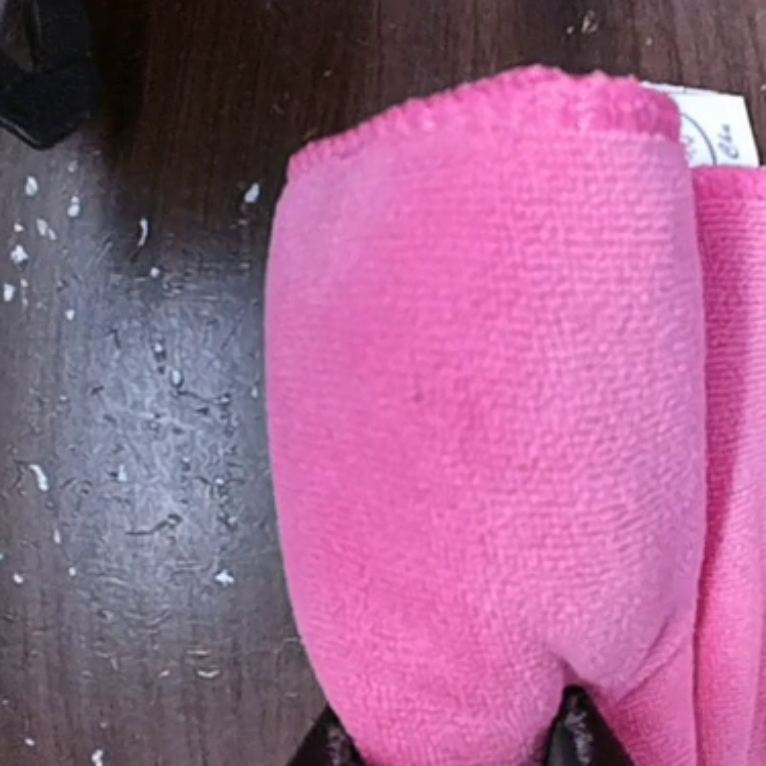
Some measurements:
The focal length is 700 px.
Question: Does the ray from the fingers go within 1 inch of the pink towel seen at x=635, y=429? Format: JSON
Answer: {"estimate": false}

